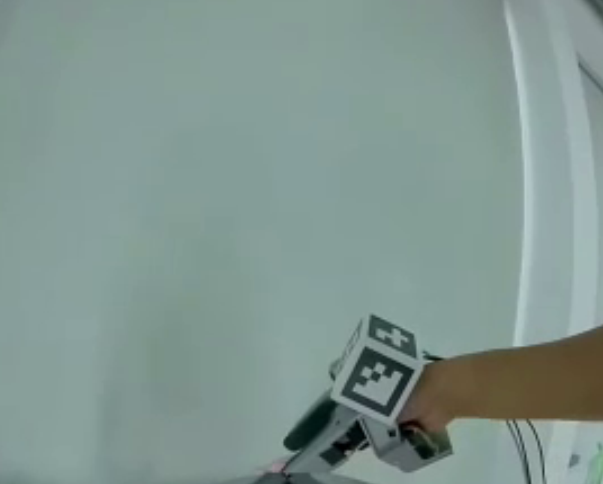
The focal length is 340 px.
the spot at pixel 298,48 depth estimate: 75.6 cm
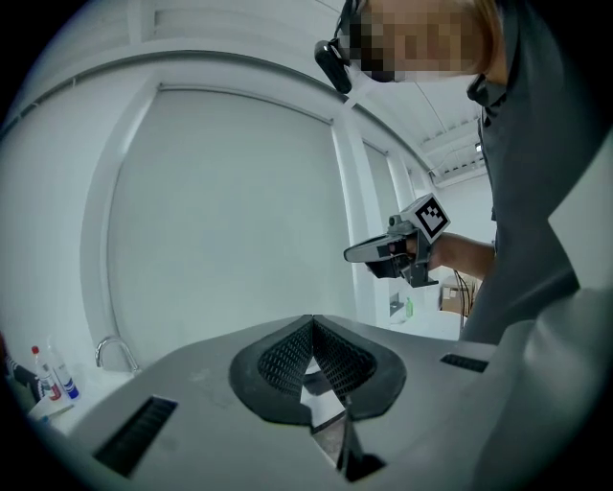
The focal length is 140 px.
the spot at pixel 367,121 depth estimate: 117.4 cm
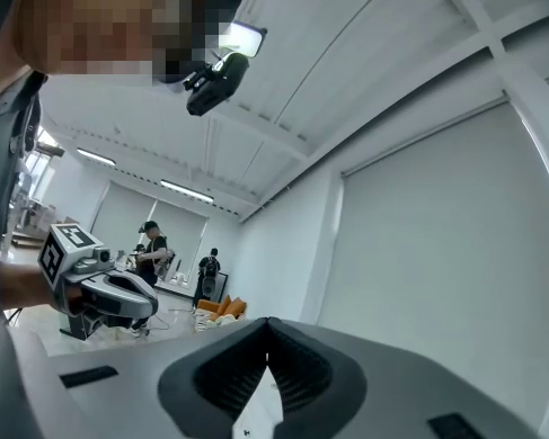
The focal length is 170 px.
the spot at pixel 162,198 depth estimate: 415.6 cm
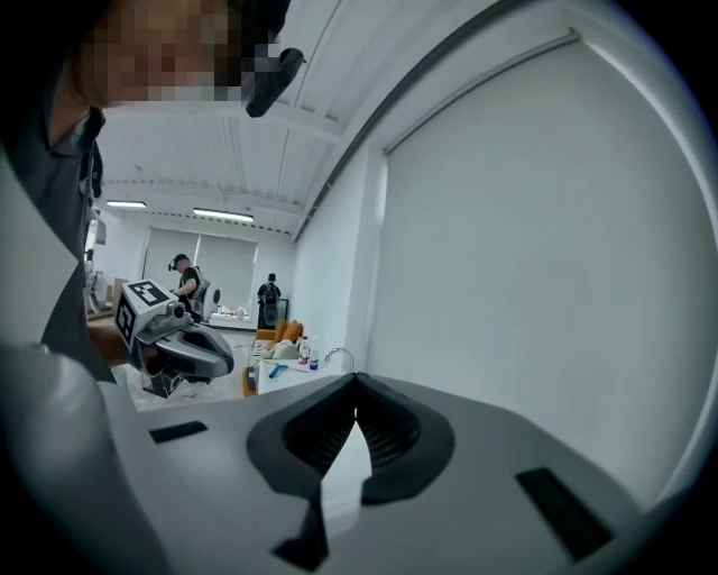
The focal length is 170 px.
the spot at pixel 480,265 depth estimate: 55.1 cm
